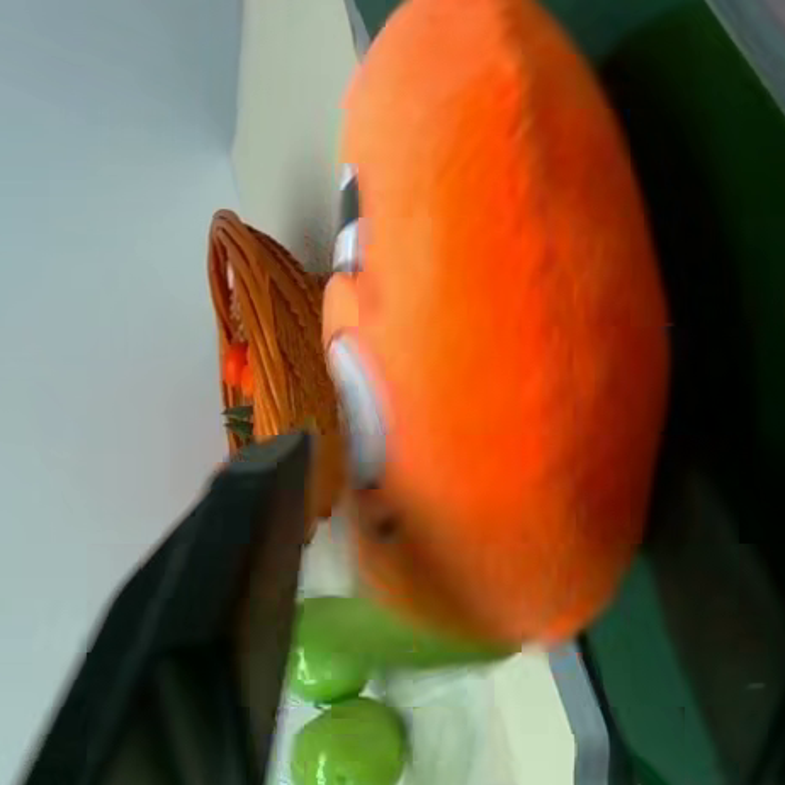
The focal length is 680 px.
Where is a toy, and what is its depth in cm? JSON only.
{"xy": [508, 338], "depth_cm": 7.4}
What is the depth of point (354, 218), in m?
0.091
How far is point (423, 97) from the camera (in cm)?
8.1
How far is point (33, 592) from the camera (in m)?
0.543
